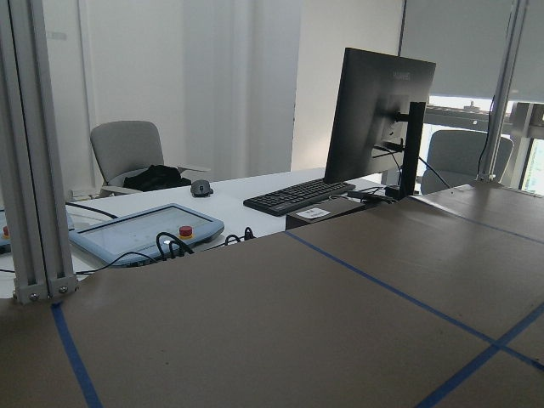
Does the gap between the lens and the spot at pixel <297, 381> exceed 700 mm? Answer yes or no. No
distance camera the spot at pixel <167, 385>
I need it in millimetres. 375 mm.
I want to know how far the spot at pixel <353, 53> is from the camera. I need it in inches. The depth is 33.9 in.
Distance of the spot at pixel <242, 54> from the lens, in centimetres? Roughly 228.7 cm from the viewpoint.
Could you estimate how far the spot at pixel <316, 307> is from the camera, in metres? Somewhere near 0.512 m.
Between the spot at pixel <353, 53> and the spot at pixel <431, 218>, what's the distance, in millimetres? Roughly 397 mm.
